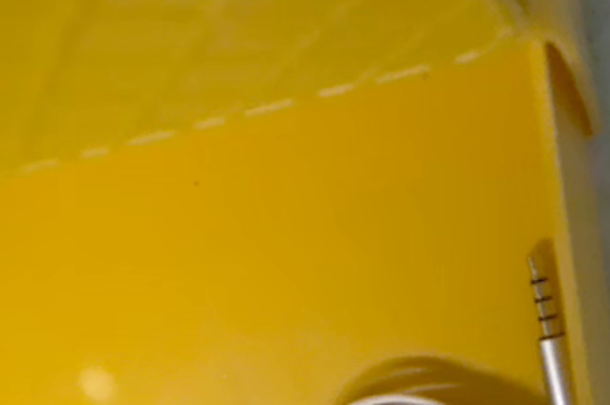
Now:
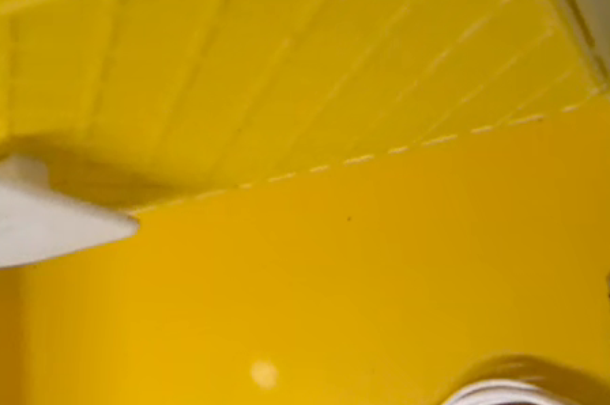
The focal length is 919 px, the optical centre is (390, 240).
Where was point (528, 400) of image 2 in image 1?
out of view
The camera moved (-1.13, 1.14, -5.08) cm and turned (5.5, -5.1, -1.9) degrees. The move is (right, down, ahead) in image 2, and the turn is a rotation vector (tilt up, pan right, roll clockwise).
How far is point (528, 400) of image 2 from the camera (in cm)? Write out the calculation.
In image 1: out of view, so can't triangulate
Estimated depth ≈ 20.9 cm
